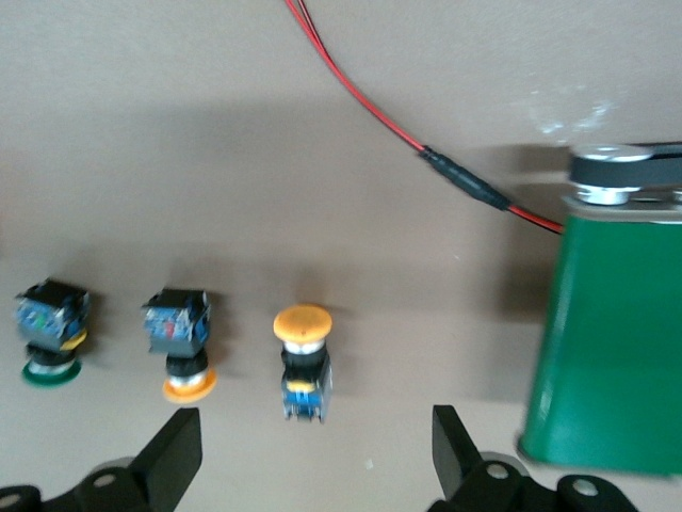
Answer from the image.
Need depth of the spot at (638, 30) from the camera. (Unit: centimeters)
approx. 19.8 cm
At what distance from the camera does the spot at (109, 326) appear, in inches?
approx. 12.9 in
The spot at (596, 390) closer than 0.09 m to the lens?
no
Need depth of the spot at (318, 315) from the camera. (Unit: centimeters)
approx. 28.0 cm
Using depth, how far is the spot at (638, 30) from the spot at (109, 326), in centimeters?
approx. 39.1 cm
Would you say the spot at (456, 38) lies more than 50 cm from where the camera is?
no
